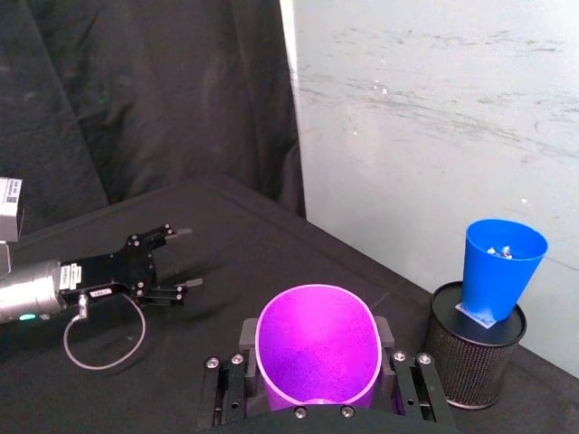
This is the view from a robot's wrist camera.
Please tell me how long the blue cup at [495, 278] is. Report lengths in millimetres. No need to be exact.
Answer:
Approximately 92 millimetres.
Estimate depth: the blue cup at [495, 278]. Report lengths in millimetres. No need to be exact.
Answer:
299 millimetres.
What's the distance from my viewpoint to the purple cup at [318, 347]? Report lengths in millimetres. No need to be exact.
Answer:
That's 169 millimetres.
